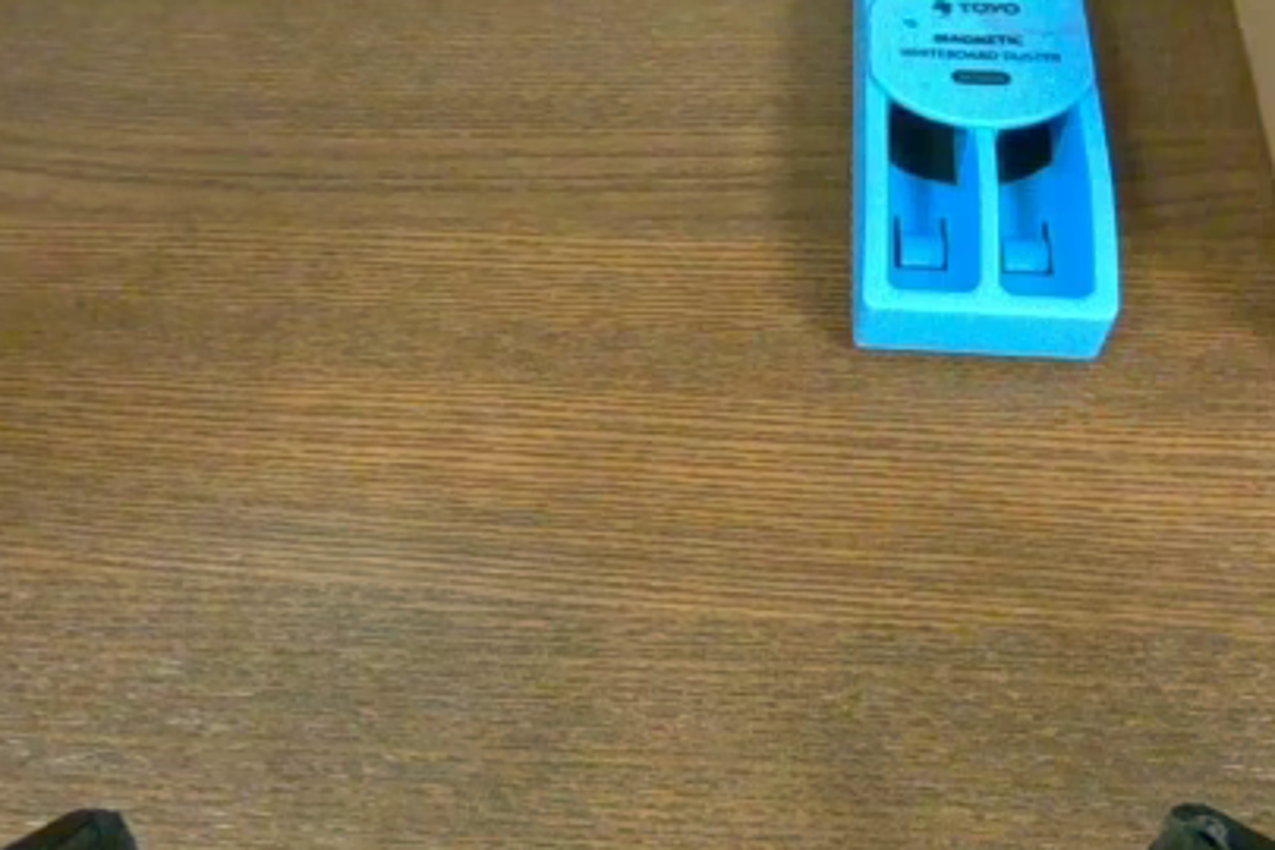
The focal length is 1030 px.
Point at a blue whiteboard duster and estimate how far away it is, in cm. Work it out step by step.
Position in the image: (983, 174)
Edge pixels: (857, 143), (1106, 143)
Size in the image = 1106 - 857 = 249 px
Physical size ≈ 5.5 cm
Distance = focal length × physical size / size in the image = 1030 × 5.5 / 249 = 22.8 cm
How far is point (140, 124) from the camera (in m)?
0.277
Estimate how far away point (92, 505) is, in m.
0.220
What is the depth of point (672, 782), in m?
0.186
